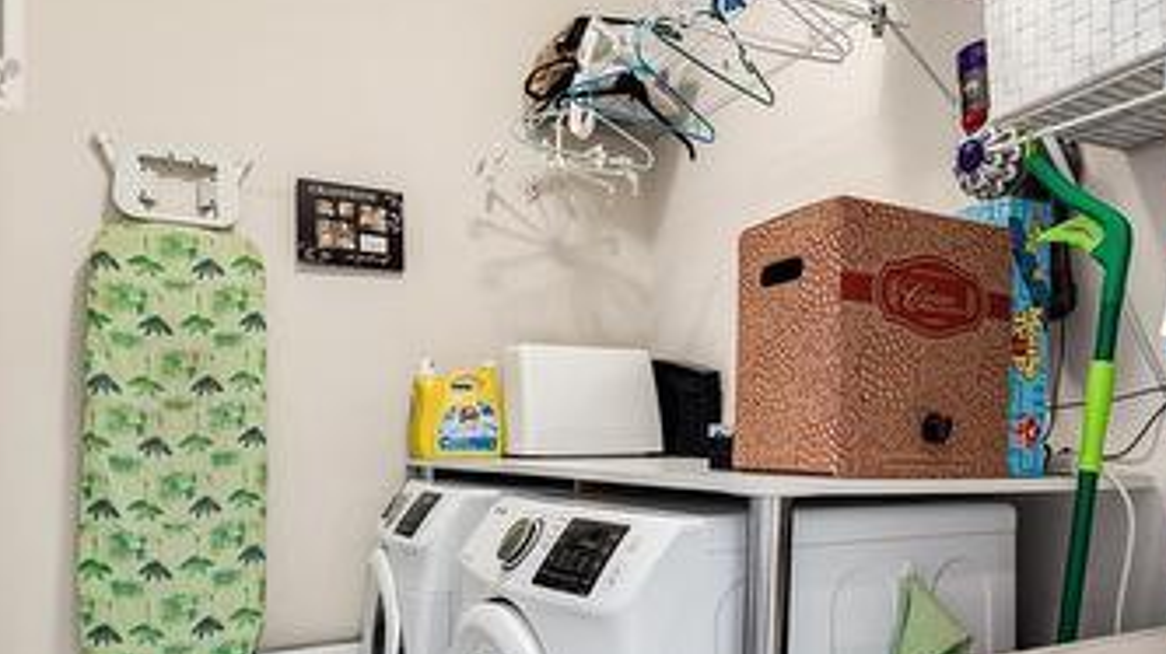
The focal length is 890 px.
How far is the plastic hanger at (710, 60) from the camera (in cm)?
208.6
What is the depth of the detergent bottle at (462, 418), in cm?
234.4
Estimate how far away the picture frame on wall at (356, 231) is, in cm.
244.3
